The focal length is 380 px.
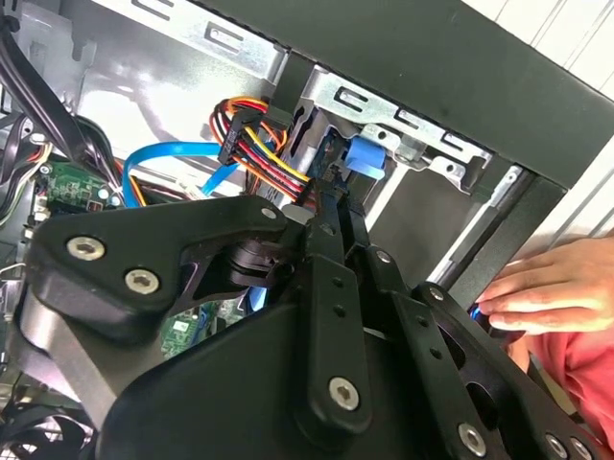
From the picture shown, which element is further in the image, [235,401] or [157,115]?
[157,115]

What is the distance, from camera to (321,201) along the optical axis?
0.14m

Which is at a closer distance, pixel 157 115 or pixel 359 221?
pixel 359 221

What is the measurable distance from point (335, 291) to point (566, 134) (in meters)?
0.12

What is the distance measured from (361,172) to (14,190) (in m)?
0.27

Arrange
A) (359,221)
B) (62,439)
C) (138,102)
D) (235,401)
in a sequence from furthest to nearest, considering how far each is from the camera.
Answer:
(62,439) → (138,102) → (359,221) → (235,401)

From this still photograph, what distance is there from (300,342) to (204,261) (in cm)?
3.7

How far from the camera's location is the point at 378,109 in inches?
5.43

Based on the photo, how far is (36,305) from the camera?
67 millimetres

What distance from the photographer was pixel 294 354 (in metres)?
0.07

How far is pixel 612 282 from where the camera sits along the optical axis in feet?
1.18

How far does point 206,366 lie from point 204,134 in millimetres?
264

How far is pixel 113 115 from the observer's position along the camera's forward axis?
0.937 ft

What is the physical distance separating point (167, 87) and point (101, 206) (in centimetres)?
10.6

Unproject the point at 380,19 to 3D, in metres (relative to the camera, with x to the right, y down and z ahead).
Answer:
(0.024, -0.067, 0.120)

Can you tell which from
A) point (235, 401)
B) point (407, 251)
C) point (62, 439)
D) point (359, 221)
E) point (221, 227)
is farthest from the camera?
point (62, 439)

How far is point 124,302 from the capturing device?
64mm

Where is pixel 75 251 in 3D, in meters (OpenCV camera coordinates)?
(-0.041, 0.004, 0.067)

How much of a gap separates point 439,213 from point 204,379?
18.3cm

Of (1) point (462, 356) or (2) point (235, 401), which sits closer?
(2) point (235, 401)

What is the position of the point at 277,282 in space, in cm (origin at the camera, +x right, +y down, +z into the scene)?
(-0.8, 1.6, 11.6)

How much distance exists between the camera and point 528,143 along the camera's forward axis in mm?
147

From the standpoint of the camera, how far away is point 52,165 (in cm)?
28.3
